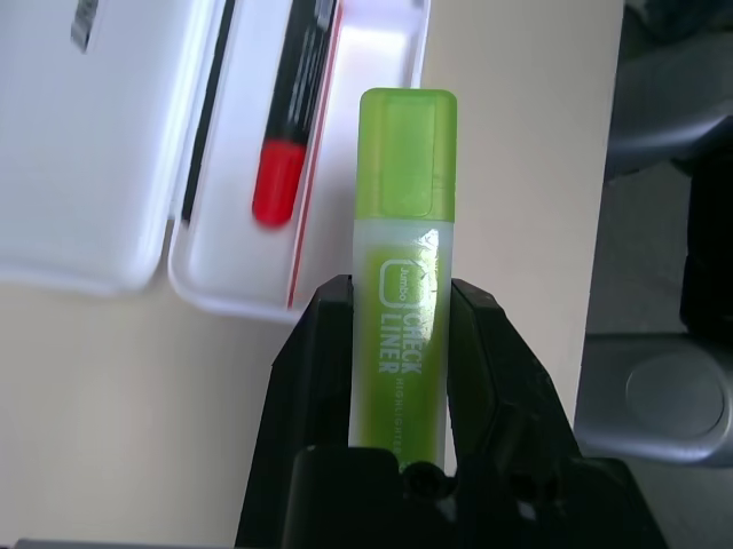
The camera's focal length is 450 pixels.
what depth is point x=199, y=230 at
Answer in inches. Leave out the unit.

7

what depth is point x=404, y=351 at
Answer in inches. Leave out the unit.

4

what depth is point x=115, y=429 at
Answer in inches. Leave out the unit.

7

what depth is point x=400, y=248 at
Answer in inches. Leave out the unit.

4

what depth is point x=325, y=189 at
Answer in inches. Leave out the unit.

7

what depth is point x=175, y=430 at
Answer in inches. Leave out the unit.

7

